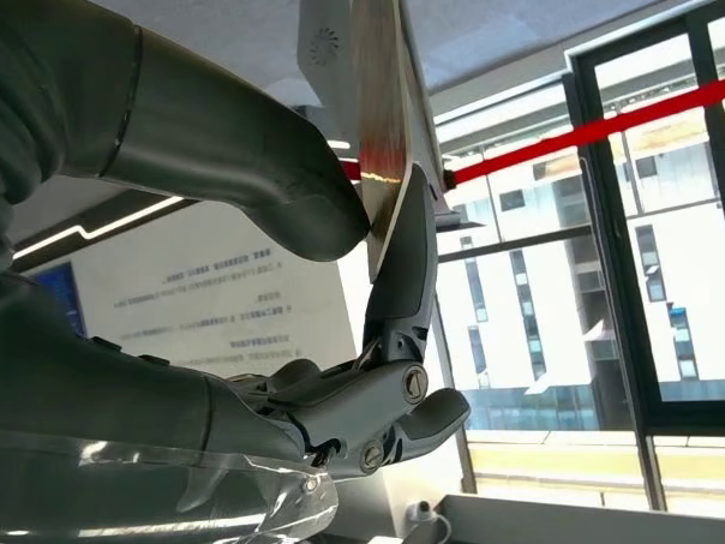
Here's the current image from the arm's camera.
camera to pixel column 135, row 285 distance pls 170.6 inches
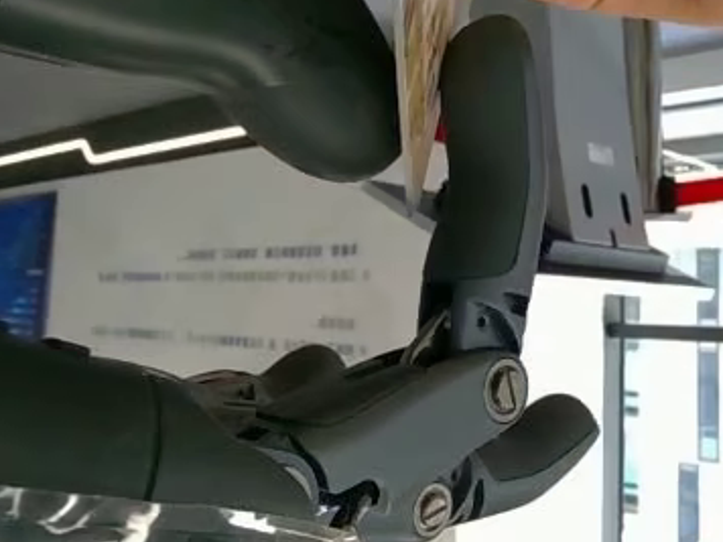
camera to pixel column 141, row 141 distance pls 184.4 inches
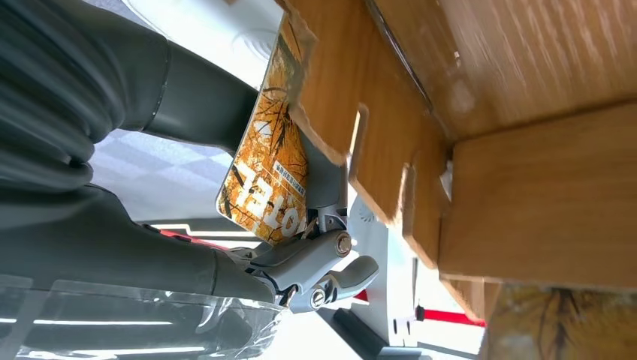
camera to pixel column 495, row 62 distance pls 4.0 inches
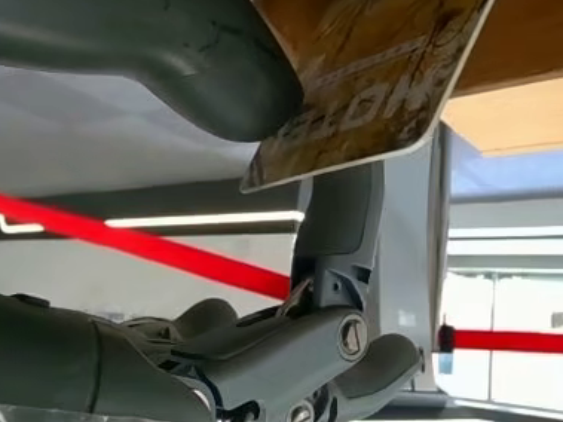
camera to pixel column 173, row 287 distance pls 143.3 inches
